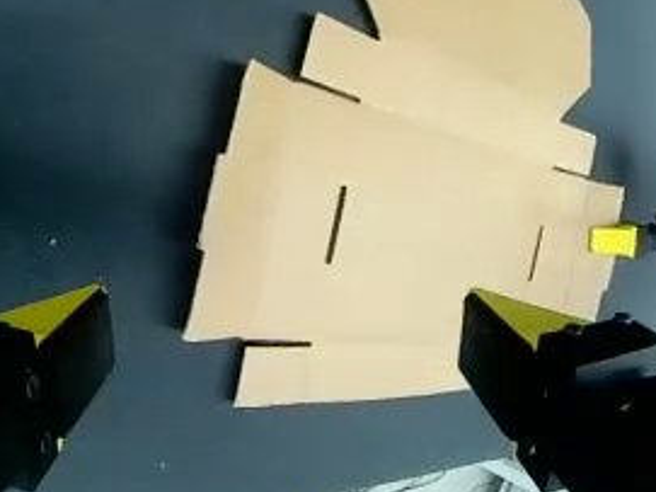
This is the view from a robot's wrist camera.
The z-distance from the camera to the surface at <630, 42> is 46 cm.
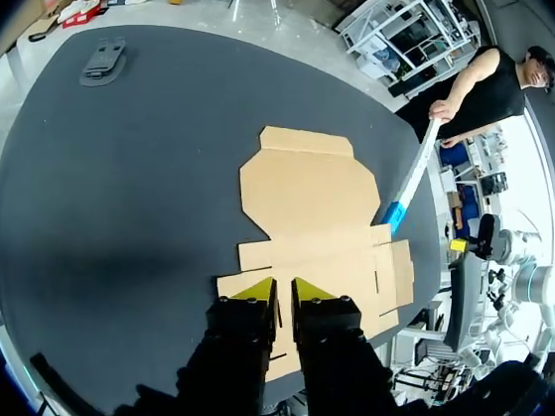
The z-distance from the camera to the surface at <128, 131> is 22 cm.
